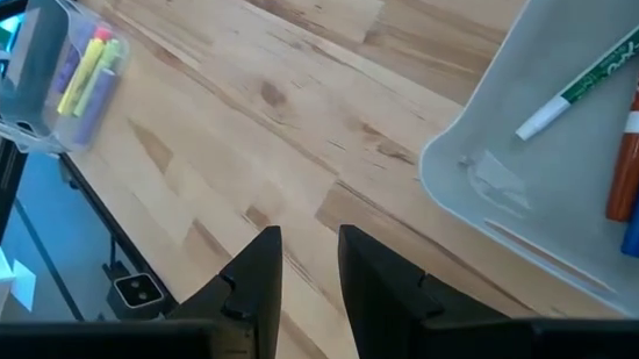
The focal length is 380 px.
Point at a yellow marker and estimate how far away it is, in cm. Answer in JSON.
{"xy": [97, 45], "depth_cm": 49.4}
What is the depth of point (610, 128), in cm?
20.8
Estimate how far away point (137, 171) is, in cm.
47.6
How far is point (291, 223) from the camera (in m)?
0.336
